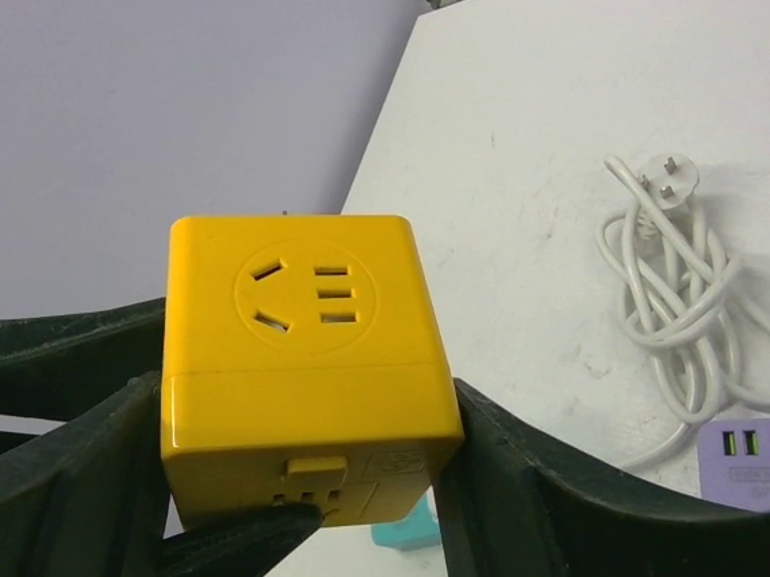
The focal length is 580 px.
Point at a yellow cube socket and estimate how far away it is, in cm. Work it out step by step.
Location: (309, 404)
Opposite edges: (162, 371), (448, 371)
Apparent size = 448 - 162 = 286 px
Physical size ≈ 5.7 cm
Distance = focal length · physical size / apparent size = 580 · 5.7 / 286 = 11.6 cm
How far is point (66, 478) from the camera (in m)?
0.081
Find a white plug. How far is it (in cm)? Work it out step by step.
Location: (668, 175)
Opposite edges: (654, 156), (686, 199)
Apparent size = √((686 - 654)² + (199 - 156)²) = 54 px
Physical size ≈ 3.3 cm
Distance = focal length · physical size / apparent size = 580 · 3.3 / 54 = 35.4 cm
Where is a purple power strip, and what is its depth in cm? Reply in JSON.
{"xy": [755, 478], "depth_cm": 28.7}
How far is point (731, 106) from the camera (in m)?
0.393
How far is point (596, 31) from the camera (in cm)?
50.5
